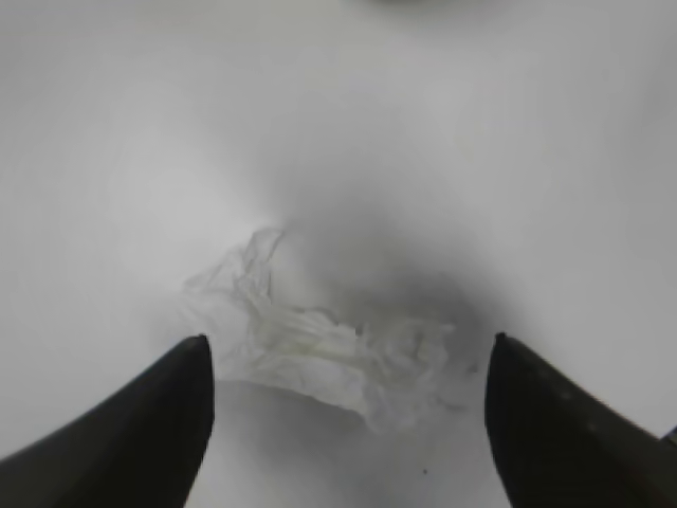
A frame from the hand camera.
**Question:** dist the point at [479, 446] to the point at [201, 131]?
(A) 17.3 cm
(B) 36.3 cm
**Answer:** (A)

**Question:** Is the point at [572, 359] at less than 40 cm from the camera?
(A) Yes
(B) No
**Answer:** (A)

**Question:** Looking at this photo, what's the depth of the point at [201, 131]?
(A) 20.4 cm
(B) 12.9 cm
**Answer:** (A)

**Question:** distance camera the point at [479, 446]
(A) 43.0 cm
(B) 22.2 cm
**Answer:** (B)

